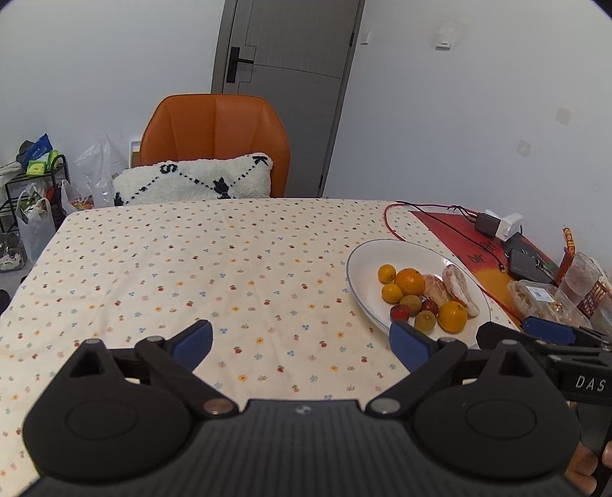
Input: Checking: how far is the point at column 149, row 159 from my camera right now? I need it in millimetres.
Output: 693 mm.
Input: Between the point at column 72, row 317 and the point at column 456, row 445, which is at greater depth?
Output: The point at column 72, row 317.
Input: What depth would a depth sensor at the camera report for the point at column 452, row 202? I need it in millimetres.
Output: 1047 mm.
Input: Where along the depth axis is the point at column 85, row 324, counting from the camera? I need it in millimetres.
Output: 235 mm.
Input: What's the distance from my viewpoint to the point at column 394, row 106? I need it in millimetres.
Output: 1296 mm.
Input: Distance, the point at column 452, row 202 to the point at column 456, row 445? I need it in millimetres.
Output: 1195 mm.
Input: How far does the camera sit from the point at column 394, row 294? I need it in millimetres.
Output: 337 mm.
